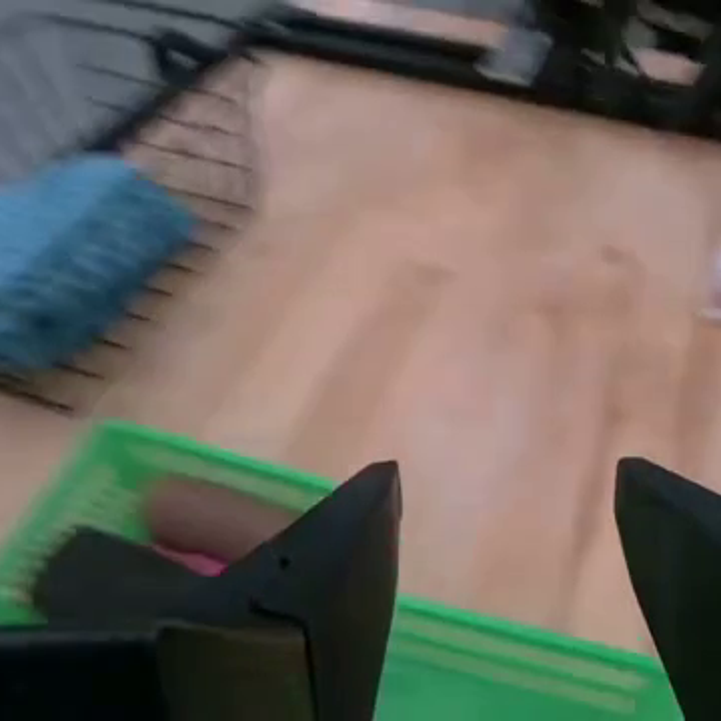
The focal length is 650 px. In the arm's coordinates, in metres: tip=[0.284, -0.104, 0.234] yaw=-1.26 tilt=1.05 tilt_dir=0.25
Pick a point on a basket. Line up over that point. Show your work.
Basket: at (477, 667)
Going straight down, the gripper lands: below the image
Gap right in the image ≈ 0.030 m
Gap up in the image ≈ 0.038 m
Image right, in the arm's axes = (cos(yaw), sin(yaw)) = (cos(-1.26), sin(-1.26)) = (0.306, -0.952)
Image up, in the arm's axes = (-sin(yaw), cos(yaw)) = (0.952, 0.306)
Move = gap right × image right + gap up × image up = 0.030 × (0.306, -0.952) + 0.038 × (0.952, 0.306) = (0.045, -0.017) m
Target = tip + move = (0.284, -0.104) + (0.045, -0.017) = (0.329, -0.121) m
Distance to move = √(0.045² + (-0.017)²) = 0.048 m
Lined up before moving (within 0.02 m)? 0.048 ≥ 0.02, so no
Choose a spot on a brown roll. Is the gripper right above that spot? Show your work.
Brown roll: at (207, 519)
Going straight down, the gripper lands: below the image
Gap right in the image ≈ -0.111 m
Gap up in the image ≈ 0.096 m
Image right, in the arm's axes = (cos(yaw), sin(yaw)) = (cos(-1.26), sin(-1.26)) = (0.306, -0.952)
Image up, in the arm's axes = (-sin(yaw), cos(yaw)) = (0.952, 0.306)
Move = gap right × image right + gap up × image up = -0.111 × (0.306, -0.952) + 0.096 × (0.952, 0.306) = (0.057, 0.135) m
Target = tip + move = (0.284, -0.104) + (0.057, 0.135) = (0.341, 0.031) m
Distance to move = √(0.057² + 0.135²) = 0.147 m
Lined up (within 0.02 m)? 0.147 ≥ 0.02, so no
